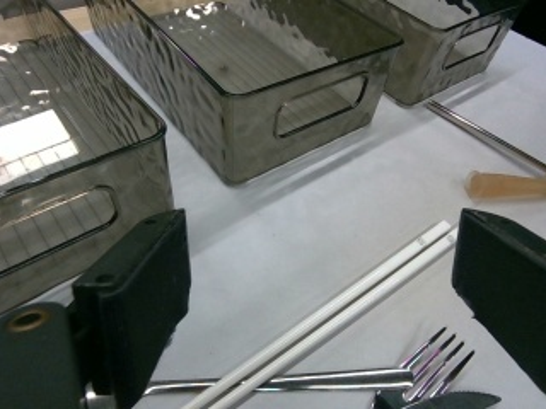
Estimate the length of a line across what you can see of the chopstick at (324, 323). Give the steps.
True span ≈ 1.5 cm
Edge pixels: (316, 312), (332, 334)
Span in the image = √((332 − 316)² + (334 − 312)²) = 27 px
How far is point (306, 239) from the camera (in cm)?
24.1
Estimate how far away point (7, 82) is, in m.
0.297
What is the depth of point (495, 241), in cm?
8.3
